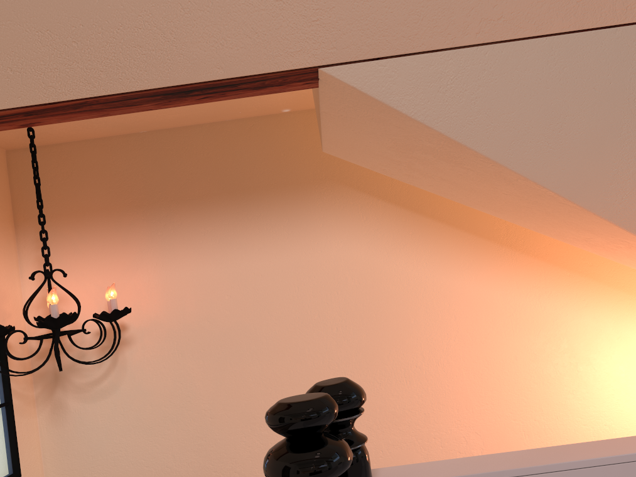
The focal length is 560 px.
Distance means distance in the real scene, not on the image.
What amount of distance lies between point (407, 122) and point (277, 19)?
16.8 inches

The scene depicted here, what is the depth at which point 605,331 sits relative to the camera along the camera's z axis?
256 cm

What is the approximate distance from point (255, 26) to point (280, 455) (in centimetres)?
89

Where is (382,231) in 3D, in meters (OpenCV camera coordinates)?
(0.31, -0.03, 2.63)

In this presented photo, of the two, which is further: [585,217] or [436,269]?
[436,269]

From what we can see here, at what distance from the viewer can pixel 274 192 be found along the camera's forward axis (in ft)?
8.74

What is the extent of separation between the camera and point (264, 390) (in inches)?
101

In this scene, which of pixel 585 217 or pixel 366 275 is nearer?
pixel 585 217

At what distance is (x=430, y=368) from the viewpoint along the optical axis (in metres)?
2.56

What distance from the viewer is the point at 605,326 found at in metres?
2.56

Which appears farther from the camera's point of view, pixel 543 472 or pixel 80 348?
pixel 80 348

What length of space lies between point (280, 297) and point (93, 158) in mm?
1128

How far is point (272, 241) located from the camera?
2.64 metres

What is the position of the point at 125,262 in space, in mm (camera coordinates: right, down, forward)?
(-914, 112, 2641)

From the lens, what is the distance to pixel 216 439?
8.42ft

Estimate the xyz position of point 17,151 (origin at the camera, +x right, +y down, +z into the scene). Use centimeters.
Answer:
(-146, -42, 272)

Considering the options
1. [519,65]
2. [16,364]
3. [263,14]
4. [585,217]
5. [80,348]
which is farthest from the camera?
[16,364]

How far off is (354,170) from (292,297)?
2.21ft

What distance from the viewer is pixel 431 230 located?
8.61 ft

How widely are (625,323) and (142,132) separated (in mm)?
2448

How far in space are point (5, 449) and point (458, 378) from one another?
2.00 metres

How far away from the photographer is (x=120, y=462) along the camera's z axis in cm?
257

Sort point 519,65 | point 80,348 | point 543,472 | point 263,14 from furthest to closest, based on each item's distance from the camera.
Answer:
point 80,348 → point 519,65 → point 263,14 → point 543,472
